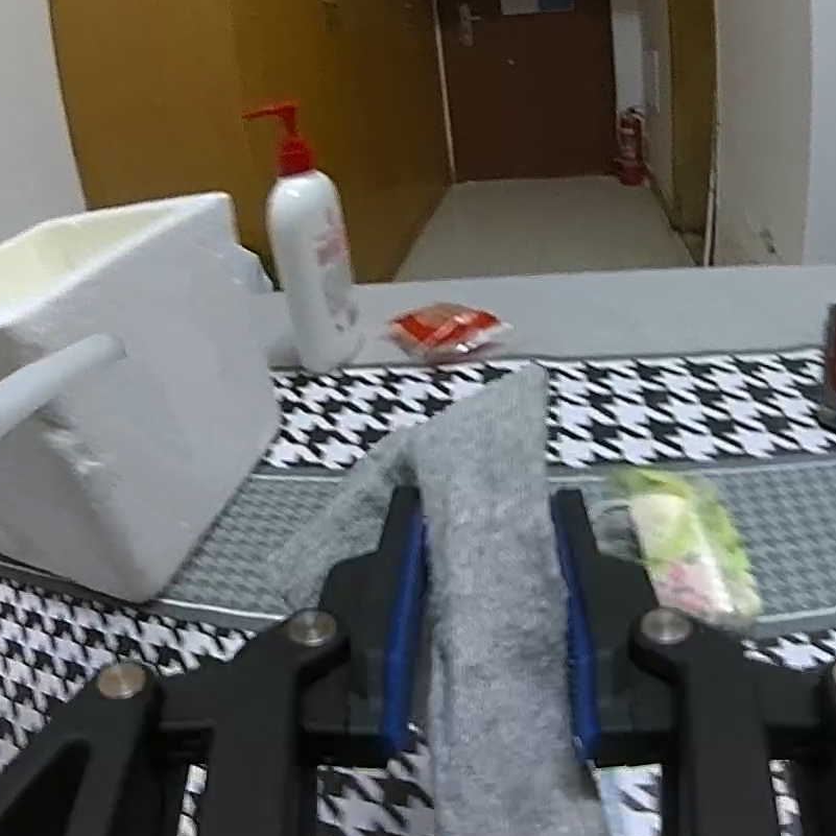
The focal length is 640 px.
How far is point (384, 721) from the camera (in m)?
0.066
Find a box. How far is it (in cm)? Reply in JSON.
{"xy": [89, 393], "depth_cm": 23.8}
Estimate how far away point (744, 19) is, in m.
1.496
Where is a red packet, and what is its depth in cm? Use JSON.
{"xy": [449, 328], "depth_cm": 46.5}
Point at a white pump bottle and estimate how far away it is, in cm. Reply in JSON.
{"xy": [310, 268], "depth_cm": 43.4}
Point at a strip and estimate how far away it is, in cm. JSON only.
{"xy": [29, 387], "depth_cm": 17.9}
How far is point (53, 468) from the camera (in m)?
0.231
